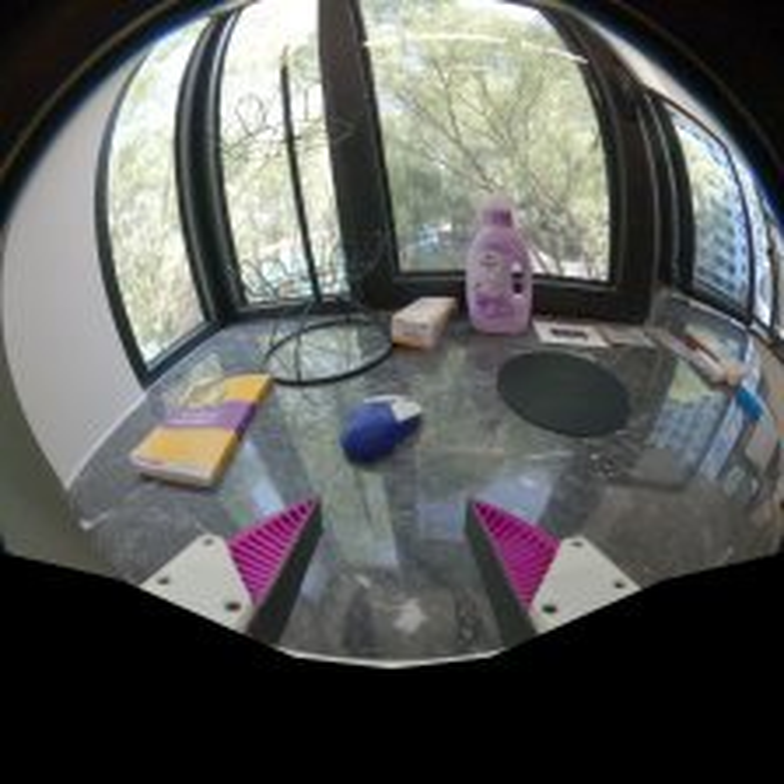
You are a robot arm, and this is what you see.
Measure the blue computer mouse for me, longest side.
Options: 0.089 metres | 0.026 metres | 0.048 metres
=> 0.089 metres
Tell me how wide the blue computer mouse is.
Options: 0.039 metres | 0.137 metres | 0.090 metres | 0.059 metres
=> 0.059 metres
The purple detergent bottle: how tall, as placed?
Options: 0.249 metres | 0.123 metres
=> 0.249 metres
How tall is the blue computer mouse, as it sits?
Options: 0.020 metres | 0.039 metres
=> 0.039 metres
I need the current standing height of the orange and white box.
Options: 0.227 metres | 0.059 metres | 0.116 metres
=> 0.059 metres
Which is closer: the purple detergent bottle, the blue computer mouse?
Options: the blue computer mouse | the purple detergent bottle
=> the blue computer mouse
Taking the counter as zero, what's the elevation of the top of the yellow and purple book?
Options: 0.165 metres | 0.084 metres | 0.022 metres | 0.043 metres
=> 0.022 metres
